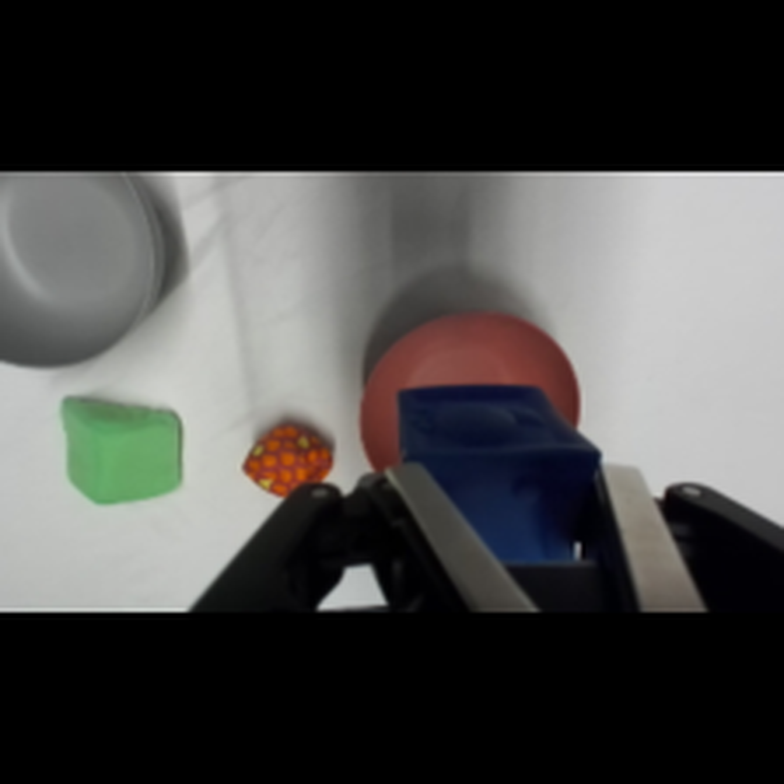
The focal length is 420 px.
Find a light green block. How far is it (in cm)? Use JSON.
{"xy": [117, 453], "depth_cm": 34.8}
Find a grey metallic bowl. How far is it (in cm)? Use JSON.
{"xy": [82, 264], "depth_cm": 33.9}
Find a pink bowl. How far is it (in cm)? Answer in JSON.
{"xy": [470, 348], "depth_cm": 37.5}
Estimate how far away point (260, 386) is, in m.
0.381
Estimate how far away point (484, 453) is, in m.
0.116
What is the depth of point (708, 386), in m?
0.405
